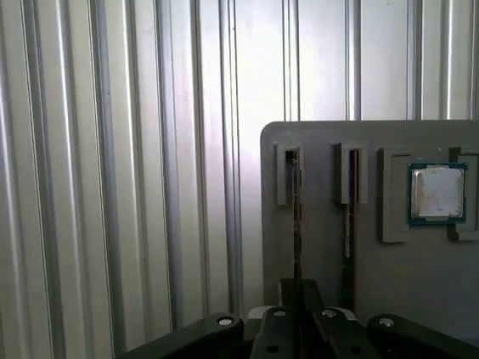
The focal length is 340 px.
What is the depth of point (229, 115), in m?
0.211
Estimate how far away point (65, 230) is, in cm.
21.5
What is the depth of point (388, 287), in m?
0.216
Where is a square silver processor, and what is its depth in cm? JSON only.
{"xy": [436, 184], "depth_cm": 19.9}
